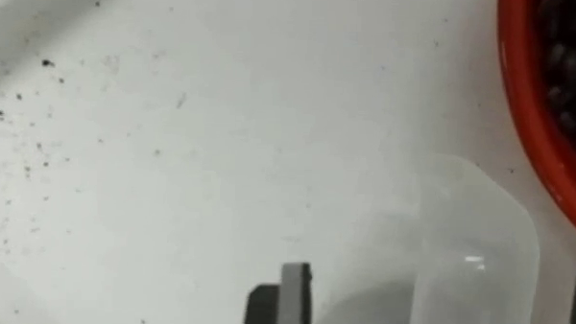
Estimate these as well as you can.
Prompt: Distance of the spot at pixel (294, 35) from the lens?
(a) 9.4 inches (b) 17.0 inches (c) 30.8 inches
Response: a

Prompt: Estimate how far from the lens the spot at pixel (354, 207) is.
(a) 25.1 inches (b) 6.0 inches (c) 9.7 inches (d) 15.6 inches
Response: c

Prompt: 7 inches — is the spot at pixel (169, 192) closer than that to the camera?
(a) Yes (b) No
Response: b

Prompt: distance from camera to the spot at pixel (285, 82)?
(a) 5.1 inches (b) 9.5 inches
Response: b

